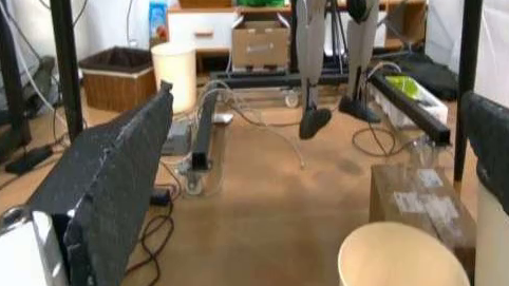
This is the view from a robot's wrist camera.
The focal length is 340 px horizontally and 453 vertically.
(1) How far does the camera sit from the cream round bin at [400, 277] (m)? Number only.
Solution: 0.71
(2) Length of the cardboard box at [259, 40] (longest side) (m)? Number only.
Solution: 0.34
